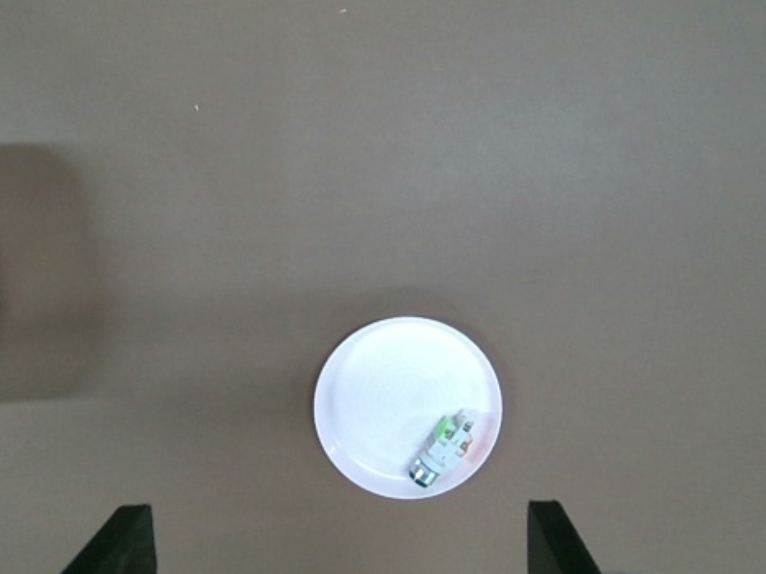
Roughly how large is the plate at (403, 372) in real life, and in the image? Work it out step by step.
True size ≈ 18.3 cm
Edges: (315, 408), (501, 408)
Apparent size = 501 - 315 = 186 px
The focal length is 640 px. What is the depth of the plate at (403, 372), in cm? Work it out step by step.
Distance = focal length * true size / apparent size = 640 * 18.3 / 186 = 63.0 cm
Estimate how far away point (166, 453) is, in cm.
64.8
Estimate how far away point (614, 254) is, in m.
0.61
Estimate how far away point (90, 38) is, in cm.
59.9
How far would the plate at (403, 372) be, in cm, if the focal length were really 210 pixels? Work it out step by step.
Distance = focal length * true size / apparent size = 210 * 18.3 / 186 = 20.7 cm
